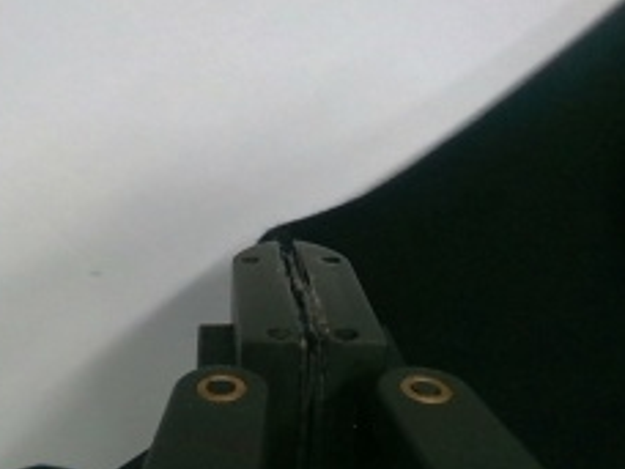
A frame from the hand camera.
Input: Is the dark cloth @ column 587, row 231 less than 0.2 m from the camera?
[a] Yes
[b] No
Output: a
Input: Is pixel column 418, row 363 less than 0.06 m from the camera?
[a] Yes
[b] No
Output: b
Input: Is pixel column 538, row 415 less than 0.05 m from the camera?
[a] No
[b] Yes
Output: a
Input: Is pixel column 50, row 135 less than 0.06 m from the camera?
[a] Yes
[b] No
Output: b
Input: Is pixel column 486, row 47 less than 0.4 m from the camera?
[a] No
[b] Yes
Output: b
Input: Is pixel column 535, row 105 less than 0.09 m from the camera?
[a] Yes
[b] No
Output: b
